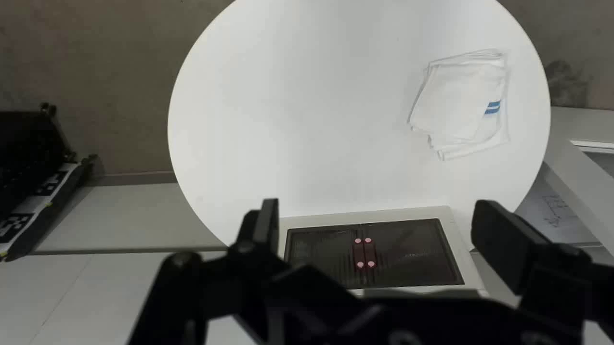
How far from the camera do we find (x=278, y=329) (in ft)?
0.320

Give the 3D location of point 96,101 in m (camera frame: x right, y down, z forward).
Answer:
(-0.989, -0.333, 1.661)

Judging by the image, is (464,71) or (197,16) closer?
(464,71)

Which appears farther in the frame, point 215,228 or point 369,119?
point 215,228

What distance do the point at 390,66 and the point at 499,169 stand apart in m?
0.366

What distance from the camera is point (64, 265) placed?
4.502 ft

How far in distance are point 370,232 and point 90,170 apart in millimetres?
1622

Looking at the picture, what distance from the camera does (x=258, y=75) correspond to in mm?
768

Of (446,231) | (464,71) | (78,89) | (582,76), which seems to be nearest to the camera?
(464,71)

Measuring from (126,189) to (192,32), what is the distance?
34.09 inches

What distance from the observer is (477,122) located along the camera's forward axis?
73.8 cm

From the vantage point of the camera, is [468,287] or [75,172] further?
[75,172]

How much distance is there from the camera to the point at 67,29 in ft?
4.862

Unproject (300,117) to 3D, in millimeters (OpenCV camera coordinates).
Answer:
(-14, -127, 812)

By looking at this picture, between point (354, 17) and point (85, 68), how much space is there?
4.609 ft

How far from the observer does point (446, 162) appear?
0.836m

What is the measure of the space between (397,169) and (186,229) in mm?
977

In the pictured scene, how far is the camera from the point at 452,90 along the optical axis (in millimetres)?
720

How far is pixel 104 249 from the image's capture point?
4.671 ft

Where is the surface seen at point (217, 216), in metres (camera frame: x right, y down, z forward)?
(-0.251, 0.125, 0.994)

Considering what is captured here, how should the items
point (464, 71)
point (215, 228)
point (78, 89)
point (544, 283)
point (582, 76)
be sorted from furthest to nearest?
1. point (78, 89)
2. point (582, 76)
3. point (215, 228)
4. point (464, 71)
5. point (544, 283)

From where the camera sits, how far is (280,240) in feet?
3.036

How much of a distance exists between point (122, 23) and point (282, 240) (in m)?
1.168
